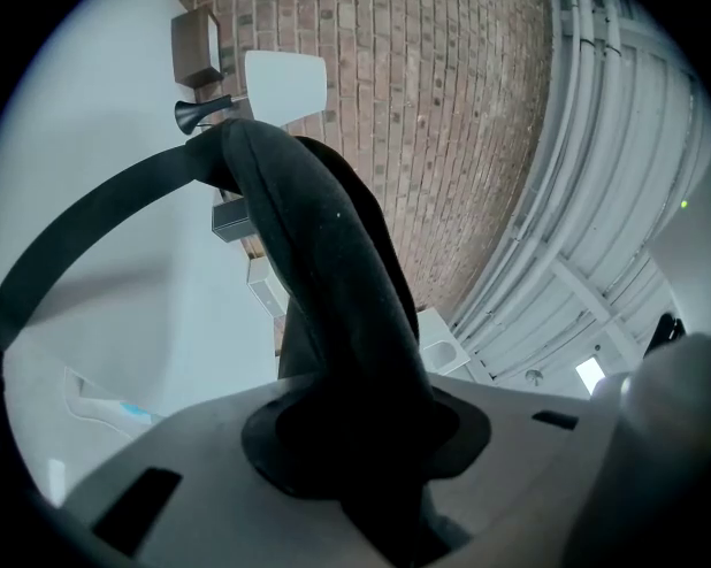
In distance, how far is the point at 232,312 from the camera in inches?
17.37

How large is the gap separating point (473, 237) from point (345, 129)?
3.559 ft

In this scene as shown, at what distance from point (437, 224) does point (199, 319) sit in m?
1.073

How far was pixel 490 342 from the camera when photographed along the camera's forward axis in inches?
77.75

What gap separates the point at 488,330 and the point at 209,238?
2306mm

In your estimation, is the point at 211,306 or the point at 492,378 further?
the point at 492,378

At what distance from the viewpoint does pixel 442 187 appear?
73.2cm

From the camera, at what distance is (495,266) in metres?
1.376

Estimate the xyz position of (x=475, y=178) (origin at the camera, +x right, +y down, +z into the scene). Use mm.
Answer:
(643, -567, 735)

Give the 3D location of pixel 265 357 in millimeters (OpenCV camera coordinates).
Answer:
(-332, 269, 573)

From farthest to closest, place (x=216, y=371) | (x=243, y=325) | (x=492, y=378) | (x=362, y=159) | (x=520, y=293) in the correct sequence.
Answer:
(x=492, y=378), (x=520, y=293), (x=362, y=159), (x=243, y=325), (x=216, y=371)

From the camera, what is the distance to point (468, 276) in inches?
57.37

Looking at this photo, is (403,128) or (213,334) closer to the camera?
(213,334)

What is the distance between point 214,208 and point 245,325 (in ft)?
1.211

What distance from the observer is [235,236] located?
0.462 meters

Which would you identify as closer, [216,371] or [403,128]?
[216,371]

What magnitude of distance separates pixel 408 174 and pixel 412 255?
1.585ft

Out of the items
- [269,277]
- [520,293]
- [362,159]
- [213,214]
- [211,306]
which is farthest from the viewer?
[520,293]

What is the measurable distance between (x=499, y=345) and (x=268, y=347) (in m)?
2.600

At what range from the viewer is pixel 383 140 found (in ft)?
1.710

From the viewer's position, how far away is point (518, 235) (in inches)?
42.79

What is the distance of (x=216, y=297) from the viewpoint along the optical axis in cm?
37.7

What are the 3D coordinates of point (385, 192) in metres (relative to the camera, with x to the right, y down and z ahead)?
(0.128, -0.387, 0.677)
